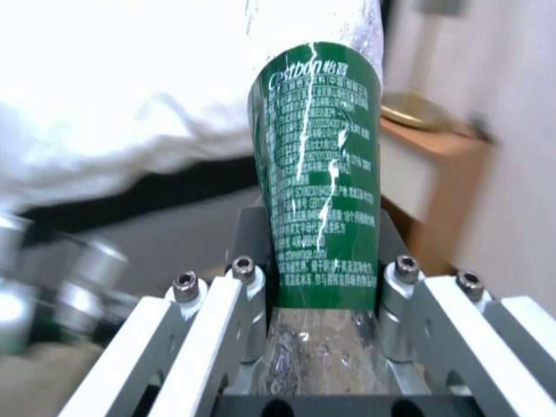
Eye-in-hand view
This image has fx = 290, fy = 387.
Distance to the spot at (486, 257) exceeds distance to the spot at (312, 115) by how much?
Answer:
About 876 millimeters.
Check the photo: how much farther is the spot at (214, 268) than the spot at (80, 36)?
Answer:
About 360 millimeters.
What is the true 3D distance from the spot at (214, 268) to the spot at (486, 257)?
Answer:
About 930 millimeters.
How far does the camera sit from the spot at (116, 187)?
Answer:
About 799 millimeters.
